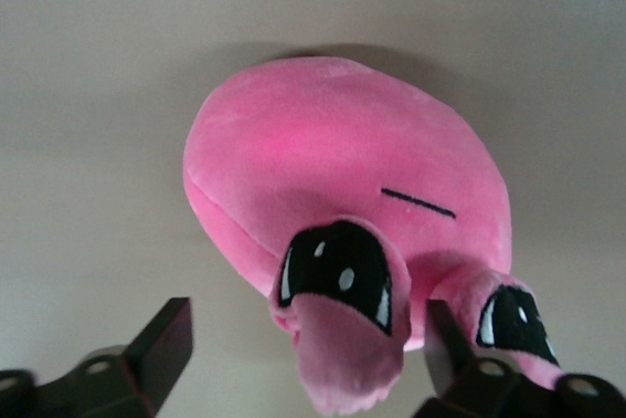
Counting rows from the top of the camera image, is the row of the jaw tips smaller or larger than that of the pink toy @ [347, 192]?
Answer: larger
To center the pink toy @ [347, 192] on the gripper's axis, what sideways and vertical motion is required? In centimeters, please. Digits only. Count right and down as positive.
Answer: 1.5, -5.0
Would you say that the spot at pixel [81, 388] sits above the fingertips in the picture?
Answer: no
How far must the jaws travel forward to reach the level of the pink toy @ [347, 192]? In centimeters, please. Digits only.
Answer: 1.2
